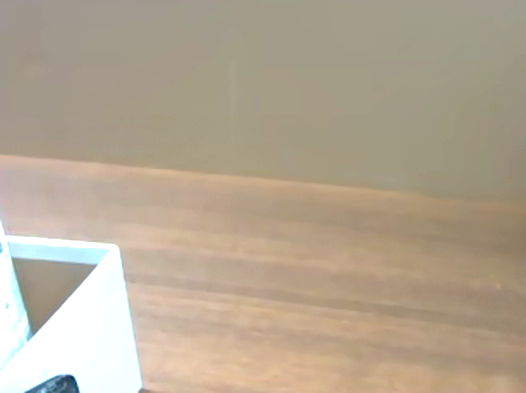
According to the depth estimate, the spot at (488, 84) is 533 mm from the camera.
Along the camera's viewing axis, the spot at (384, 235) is 523 mm out.
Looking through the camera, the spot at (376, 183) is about 618 mm away.
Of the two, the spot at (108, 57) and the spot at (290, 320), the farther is the spot at (108, 57).
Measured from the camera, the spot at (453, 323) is 397 mm away.
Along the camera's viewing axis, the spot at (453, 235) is 517 mm out.
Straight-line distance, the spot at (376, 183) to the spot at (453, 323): 248 mm.
